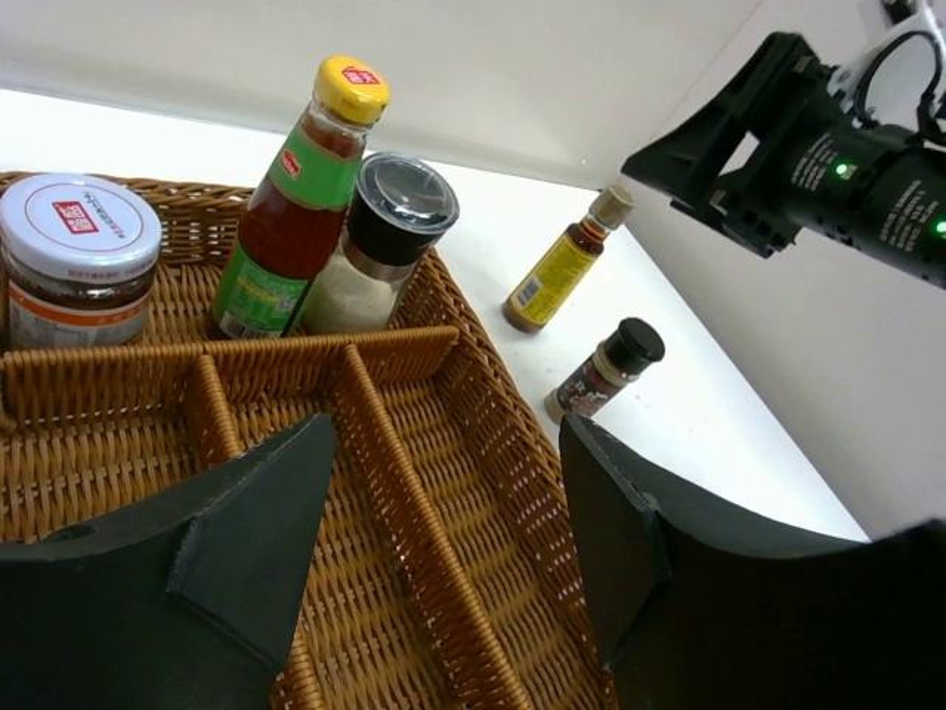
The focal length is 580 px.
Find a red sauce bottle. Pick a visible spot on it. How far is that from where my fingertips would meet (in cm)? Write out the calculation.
Where the fingertips would meet: at (444, 427), depth ≈ 14.9 cm
Red sauce bottle: at (290, 225), depth ≈ 29.1 cm
Forward = object depth − fingertip depth = 29.1 − 14.9 = 14.2 cm
Right of the fingertips ≈ -8.2 cm
Down from the fingertips ≈ -8.6 cm
Straight-line distance = √(forward² + right² + down²) = √(14.2² + (-8.2)² + (-8.6)²) = 18.5 cm
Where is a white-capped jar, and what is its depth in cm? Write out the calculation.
Position in the image: (80, 237)
Edge pixels: (80, 175), (80, 346)
Size in pixels = 346 − 175 = 171 px
Real size ≈ 8.0 cm
Distance = focal length × real size ÷ size in pixels = 580 × 8.0 ÷ 171 = 27.1 cm
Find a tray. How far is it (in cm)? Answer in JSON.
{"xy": [445, 602], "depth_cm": 29.3}
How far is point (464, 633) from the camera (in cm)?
28.3
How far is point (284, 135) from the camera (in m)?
0.560
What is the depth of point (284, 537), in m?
0.112
